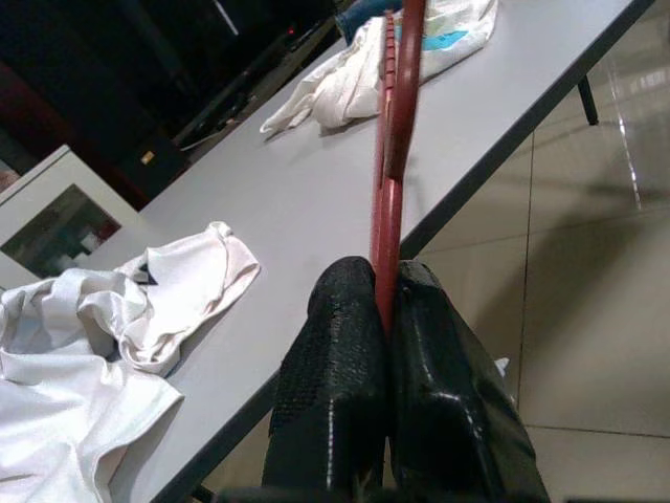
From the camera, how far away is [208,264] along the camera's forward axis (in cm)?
39.9

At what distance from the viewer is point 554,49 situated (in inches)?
13.51

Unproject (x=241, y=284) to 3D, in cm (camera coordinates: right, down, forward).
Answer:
(-8.3, 2.8, 36.2)

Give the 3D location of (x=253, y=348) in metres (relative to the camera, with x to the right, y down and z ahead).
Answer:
(-0.057, 0.065, 0.287)

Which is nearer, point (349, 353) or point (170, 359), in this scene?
point (349, 353)

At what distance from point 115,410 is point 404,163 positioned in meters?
0.29

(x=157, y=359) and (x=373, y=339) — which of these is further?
(x=157, y=359)

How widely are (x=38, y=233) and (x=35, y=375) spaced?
0.95m

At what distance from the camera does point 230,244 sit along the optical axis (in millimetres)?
427

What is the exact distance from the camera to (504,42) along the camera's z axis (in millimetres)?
412

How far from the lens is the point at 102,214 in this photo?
4.017 feet

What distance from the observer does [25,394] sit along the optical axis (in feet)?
1.04

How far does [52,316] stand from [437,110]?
37.0 centimetres

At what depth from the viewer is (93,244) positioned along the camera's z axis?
122.3 centimetres

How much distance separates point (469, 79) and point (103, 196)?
1.15 meters

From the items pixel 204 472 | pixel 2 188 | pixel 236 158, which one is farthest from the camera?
pixel 2 188

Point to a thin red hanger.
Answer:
(391, 158)

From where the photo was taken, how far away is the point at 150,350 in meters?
0.32
